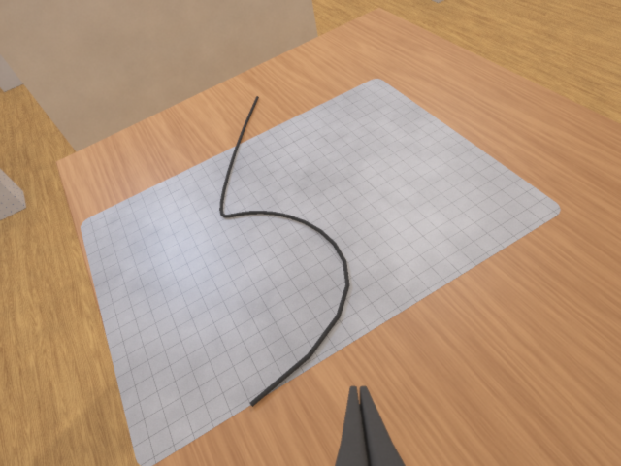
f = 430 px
Robot self-check: advance 4 inches in gripper direction; still short of the surface at (210, 400)? Yes.
Side offset from my fingertips to the surface at (162, 224)? 6.9 inches to the left.
Say how far the tool tip is from the surface at (301, 262). 10.3 inches.
How far ahead along the tool axis is the surface at (162, 224) from the TCP? 12.7 inches.
Camera view: the surface at (210, 400) left or right of the gripper? Left.
